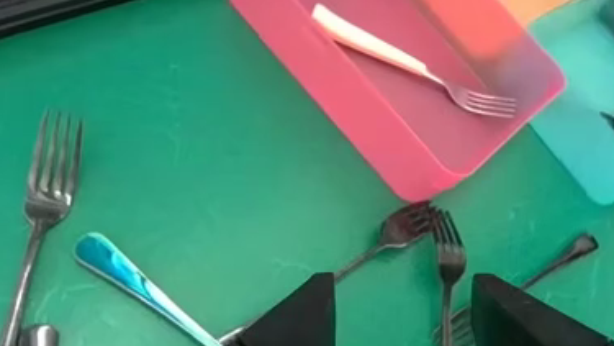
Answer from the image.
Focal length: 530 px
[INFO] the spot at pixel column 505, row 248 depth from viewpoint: 42.6 cm
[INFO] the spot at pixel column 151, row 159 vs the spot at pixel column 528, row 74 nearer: the spot at pixel column 151, row 159
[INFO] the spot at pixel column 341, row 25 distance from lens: 45.7 cm
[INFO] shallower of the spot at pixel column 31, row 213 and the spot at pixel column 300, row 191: the spot at pixel column 31, row 213
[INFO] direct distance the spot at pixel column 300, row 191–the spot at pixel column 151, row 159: 10.3 cm
